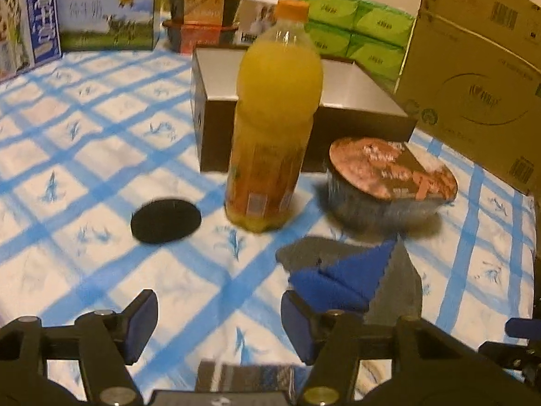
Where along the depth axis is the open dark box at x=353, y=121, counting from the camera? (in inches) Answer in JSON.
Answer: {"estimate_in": 18.3}
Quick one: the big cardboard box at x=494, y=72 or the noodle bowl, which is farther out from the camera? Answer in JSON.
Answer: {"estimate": "big cardboard box"}
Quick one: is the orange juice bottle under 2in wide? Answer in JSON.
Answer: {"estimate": false}
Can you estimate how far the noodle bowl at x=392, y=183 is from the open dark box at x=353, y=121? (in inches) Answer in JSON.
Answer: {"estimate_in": 4.8}
